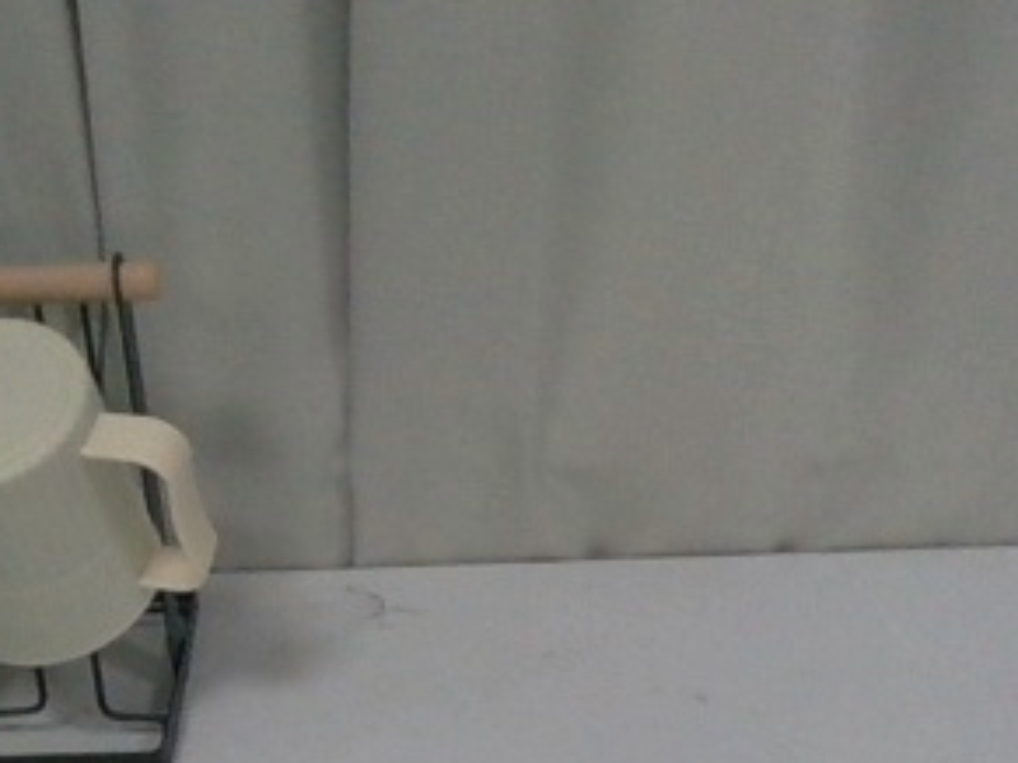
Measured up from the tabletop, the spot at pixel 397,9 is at 250 millimeters.
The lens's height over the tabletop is 333 millimeters.
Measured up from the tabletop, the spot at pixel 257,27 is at 245 millimeters.
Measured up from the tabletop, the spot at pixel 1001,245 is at 154 millimeters.
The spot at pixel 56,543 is 114 millimeters above the tabletop.
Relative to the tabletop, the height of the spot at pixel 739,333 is 119 millimeters.
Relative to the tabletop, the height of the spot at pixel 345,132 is 206 millimeters.
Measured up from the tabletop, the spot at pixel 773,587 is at 0 millimeters.
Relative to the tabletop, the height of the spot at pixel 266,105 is 217 millimeters.
